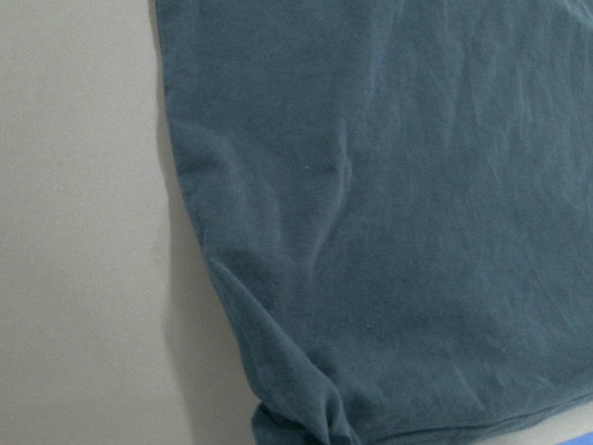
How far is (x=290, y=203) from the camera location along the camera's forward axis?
214 millimetres

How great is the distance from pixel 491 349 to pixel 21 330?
0.724 ft

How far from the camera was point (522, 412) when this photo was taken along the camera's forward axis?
230mm

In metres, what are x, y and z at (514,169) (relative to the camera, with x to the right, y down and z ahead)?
(0.136, -0.033, 0.274)

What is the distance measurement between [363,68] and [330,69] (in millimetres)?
21

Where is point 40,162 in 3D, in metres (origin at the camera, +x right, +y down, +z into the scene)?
(-0.107, -0.025, 0.183)

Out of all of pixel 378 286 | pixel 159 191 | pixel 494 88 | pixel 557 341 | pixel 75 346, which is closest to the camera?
pixel 75 346

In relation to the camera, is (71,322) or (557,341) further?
(557,341)

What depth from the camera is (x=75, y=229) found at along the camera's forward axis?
181 mm

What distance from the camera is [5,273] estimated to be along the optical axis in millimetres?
169

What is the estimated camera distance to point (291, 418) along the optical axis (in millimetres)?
170

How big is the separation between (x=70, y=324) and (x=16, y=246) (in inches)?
1.47

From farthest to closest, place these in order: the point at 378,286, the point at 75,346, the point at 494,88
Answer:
the point at 494,88, the point at 378,286, the point at 75,346

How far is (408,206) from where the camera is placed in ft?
0.78

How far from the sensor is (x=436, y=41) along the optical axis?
27.4 cm

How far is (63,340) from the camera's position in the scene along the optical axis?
0.561 ft

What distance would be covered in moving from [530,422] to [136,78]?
0.884 feet

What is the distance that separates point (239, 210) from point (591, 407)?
243mm

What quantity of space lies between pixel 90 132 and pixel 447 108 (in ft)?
0.65

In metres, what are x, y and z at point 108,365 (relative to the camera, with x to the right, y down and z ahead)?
(-0.075, 0.057, 0.174)

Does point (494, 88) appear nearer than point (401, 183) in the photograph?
No

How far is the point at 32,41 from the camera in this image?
193mm

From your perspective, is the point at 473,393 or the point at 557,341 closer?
the point at 473,393
